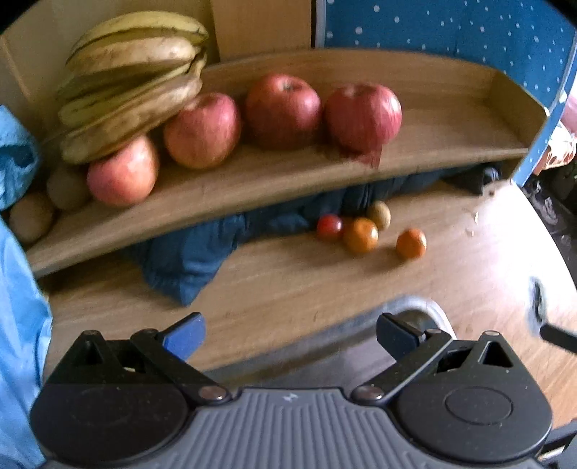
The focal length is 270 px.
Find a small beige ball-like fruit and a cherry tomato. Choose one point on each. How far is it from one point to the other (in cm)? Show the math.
Small beige ball-like fruit: at (377, 212), depth: about 24.7 cm
Cherry tomato: at (329, 227), depth: about 24.5 cm
Gap across the image: about 5.0 cm
Depth gap = 24.7 - 24.5 = 0.2 cm
Straight-line distance = sqrt(gap across the image^2 + depth gap^2) = sqrt(5.0^2 + 0.2^2) = 5.0 cm
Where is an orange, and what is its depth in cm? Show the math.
Pixel: (361, 233)
Edges: (360, 217), (360, 253)
Size in the image = 253 - 217 = 36 px
Real size: about 3.3 cm
Depth = focal length * real size / size in the image = 270 * 3.3 / 36 = 24.8 cm
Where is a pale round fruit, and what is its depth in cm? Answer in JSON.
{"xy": [67, 188], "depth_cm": 17.7}
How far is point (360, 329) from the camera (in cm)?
20.3
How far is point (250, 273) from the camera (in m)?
0.243
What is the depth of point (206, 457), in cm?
3.9
